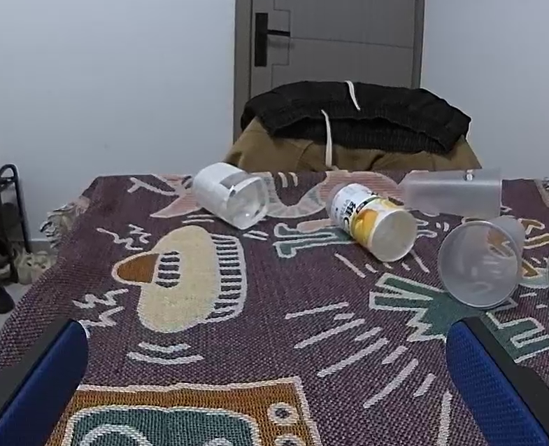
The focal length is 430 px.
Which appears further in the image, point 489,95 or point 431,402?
point 489,95

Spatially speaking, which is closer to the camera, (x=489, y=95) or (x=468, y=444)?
(x=468, y=444)

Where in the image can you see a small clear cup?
(229,192)

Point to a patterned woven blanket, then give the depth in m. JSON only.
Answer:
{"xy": [205, 407], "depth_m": 0.275}

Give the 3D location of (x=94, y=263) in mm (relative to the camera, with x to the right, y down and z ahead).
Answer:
(-191, 45, 429)

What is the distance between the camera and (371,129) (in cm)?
90.1

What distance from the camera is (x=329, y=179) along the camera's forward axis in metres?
0.673

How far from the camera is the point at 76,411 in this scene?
25.4 cm

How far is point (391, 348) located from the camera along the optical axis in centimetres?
34.2

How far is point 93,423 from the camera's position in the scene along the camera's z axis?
0.247 meters

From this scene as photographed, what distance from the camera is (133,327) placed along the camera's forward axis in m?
0.355

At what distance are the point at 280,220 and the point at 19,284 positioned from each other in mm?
1603

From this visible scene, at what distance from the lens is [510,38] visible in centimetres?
125.1

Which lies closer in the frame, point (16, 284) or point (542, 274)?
point (542, 274)

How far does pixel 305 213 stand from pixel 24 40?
1.672m

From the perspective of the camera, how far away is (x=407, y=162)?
0.872m

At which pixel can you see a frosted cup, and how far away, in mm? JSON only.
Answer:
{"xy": [453, 189], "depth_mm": 604}

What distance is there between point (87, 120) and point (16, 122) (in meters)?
0.360

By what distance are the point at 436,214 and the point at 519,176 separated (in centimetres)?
91.8

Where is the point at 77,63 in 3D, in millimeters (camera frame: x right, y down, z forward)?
(-859, -686, 1646)

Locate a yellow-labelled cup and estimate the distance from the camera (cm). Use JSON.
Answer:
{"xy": [373, 221], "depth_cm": 47.0}
